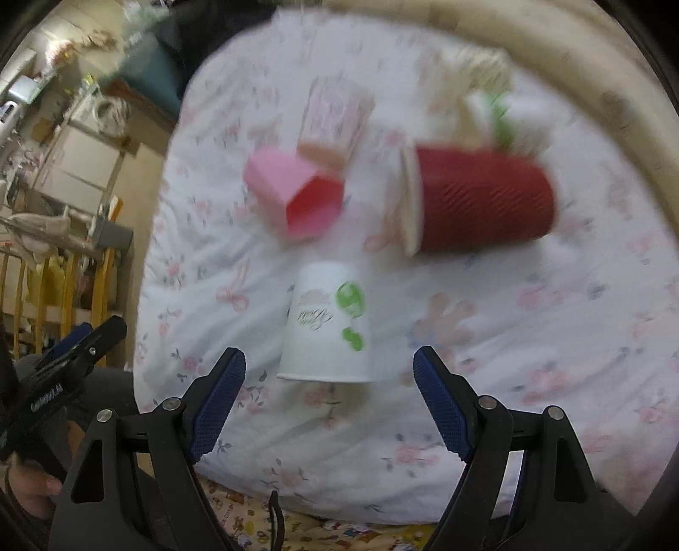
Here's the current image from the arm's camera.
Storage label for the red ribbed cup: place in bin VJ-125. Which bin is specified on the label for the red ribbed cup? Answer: The label specifies bin VJ-125.
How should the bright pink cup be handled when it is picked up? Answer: Grip it gently to avoid crushing it
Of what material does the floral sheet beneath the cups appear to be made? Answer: The floral sheet appears to be made of woven fabric.
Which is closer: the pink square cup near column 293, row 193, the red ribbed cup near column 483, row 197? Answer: red ribbed cup
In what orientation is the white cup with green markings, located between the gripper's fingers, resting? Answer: Upside down, on its rim
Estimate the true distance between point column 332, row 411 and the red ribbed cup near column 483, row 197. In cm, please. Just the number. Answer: 19.7
